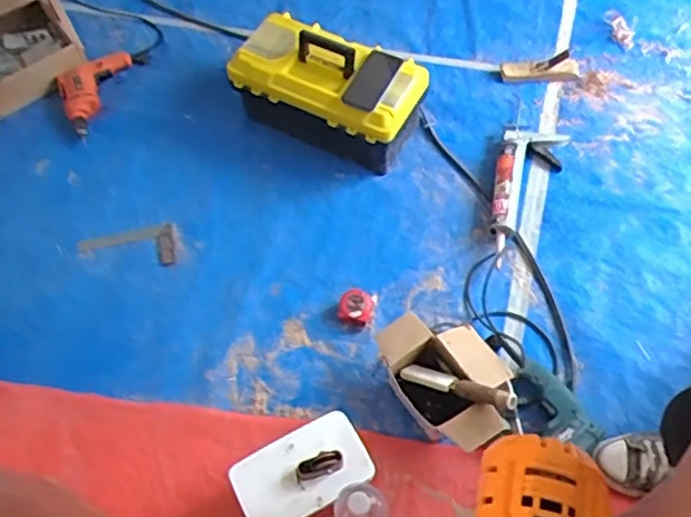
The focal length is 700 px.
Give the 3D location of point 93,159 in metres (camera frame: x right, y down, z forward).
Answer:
(-0.542, -0.212, 1.500)

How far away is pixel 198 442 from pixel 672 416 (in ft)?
2.663

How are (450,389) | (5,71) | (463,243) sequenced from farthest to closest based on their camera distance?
1. (5,71)
2. (463,243)
3. (450,389)

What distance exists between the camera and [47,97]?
1.567 meters

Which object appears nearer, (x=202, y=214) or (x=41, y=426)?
(x=41, y=426)

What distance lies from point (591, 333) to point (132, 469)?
874mm

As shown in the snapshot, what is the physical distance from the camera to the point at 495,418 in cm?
116.7

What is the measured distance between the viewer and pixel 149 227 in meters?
1.456

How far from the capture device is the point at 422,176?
151.3cm

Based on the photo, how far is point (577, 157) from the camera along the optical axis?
59.09 inches

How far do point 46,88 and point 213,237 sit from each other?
0.567 meters

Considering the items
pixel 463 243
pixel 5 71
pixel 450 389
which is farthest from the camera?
pixel 5 71

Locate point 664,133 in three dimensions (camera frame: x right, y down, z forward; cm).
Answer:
(69.7, -27.4, 152.3)

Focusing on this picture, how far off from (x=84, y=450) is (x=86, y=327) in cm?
24.5

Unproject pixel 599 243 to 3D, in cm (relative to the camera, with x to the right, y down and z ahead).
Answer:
(51.4, -3.1, 141.6)

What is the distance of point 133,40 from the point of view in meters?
1.656

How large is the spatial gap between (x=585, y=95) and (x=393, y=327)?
0.742m

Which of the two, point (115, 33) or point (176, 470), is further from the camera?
point (115, 33)

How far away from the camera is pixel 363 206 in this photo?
4.872 ft

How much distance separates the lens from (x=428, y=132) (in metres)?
1.568

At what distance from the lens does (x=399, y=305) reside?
1.371 metres

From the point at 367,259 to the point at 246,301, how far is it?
10.09 inches
